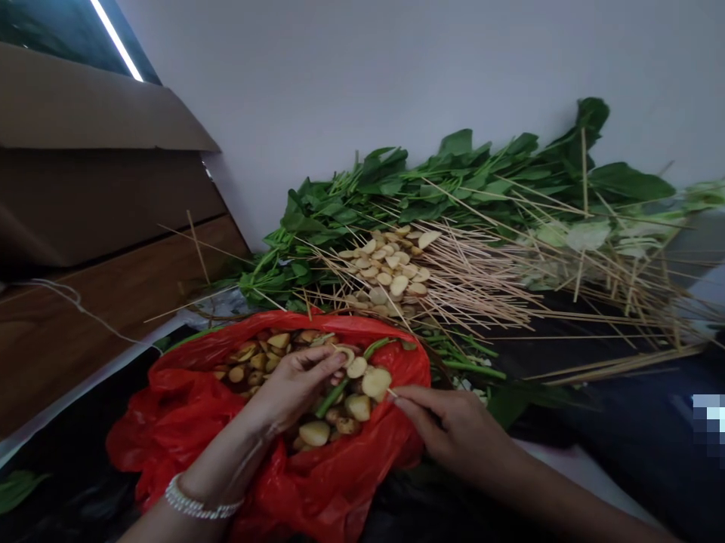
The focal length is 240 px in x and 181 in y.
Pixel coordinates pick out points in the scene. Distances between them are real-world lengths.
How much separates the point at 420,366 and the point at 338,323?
0.131 metres

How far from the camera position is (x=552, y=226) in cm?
41.6

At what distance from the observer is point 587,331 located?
38.4 centimetres

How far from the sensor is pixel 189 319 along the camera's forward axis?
451mm

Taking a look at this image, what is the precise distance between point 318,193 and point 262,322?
0.342 metres

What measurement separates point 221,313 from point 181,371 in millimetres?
181

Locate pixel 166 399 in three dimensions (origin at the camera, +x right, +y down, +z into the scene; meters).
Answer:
(-0.248, 0.215, 0.292)

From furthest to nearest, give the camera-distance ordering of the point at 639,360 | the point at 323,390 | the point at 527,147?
the point at 527,147 > the point at 639,360 > the point at 323,390

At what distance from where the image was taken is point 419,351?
0.300 metres

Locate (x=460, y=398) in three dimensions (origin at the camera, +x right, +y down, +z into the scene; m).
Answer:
(0.082, 0.143, 0.197)

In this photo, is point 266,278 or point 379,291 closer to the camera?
point 379,291

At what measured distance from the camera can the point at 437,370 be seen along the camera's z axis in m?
0.319

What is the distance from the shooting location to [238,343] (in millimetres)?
361

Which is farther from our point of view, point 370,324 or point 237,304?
point 237,304

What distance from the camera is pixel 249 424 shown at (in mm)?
212

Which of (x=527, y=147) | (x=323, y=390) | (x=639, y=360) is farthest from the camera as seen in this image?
(x=527, y=147)

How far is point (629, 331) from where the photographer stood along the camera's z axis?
377 mm

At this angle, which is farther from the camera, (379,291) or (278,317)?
(379,291)

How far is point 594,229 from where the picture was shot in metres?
0.399

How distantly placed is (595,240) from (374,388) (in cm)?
46.4

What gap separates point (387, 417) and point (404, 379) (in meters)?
0.057

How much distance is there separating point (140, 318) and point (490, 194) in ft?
2.188

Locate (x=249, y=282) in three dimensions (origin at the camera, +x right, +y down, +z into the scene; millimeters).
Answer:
(-224, 28, 465)
